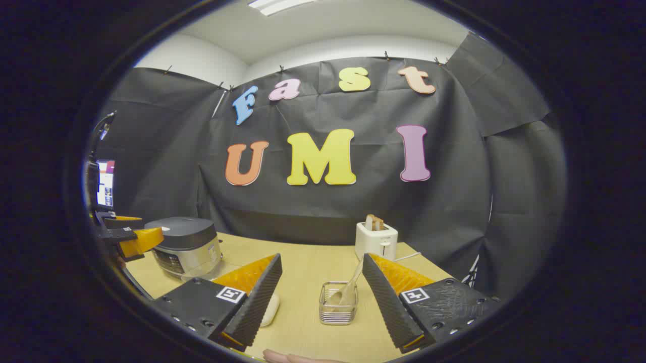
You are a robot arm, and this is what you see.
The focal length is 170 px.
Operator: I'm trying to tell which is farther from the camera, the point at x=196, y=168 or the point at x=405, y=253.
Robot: The point at x=196, y=168 lies farther out.
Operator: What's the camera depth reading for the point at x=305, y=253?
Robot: Maybe 697 mm.
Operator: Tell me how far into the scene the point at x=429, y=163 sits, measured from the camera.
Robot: About 638 mm.
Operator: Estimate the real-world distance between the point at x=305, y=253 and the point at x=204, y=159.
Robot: Looks like 1104 mm.
